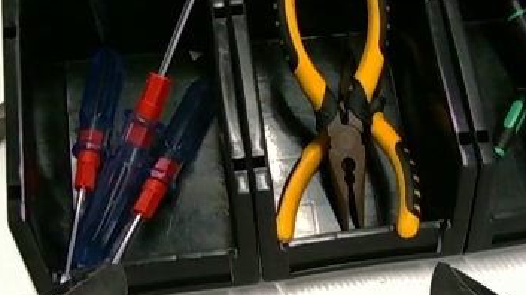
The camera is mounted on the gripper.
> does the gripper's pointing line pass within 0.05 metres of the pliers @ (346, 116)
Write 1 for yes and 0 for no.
0
